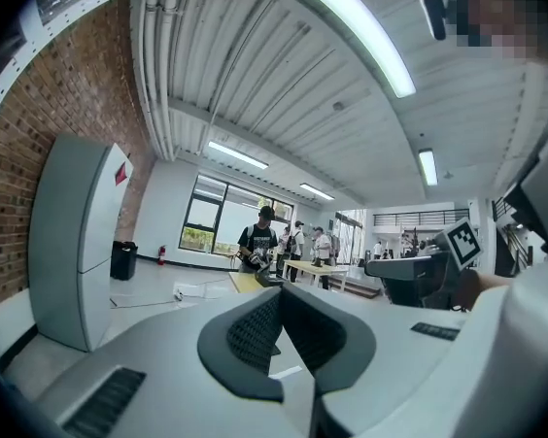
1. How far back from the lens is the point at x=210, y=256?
3.81 m
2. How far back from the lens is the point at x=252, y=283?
1.31 m
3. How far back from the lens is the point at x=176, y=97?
1.61 m
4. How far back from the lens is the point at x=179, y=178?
3.39 m
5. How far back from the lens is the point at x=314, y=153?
2.67 m
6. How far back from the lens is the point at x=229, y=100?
1.69 m
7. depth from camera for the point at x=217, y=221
4.13 m
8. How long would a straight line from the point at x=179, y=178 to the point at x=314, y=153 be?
3.35 m
